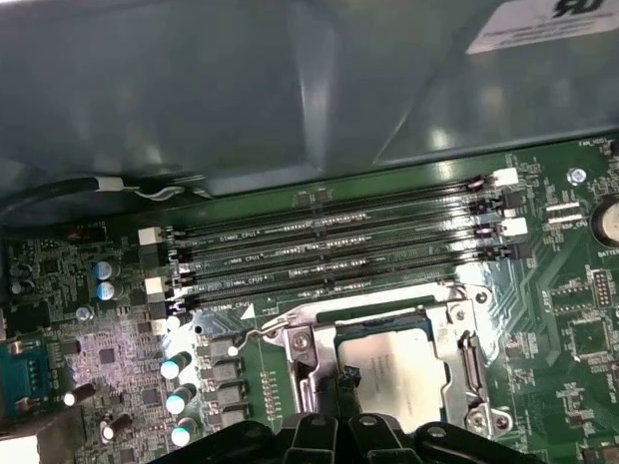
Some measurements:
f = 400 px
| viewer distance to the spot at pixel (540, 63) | 8.9 cm. |
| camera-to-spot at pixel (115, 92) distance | 7.8 cm. |
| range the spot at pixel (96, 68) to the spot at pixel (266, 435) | 9.3 cm. |
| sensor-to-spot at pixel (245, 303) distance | 17.8 cm. |
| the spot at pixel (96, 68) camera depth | 6.9 cm. |
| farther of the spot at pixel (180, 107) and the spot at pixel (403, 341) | The spot at pixel (403, 341). |
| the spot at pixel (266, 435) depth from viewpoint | 10.3 cm. |
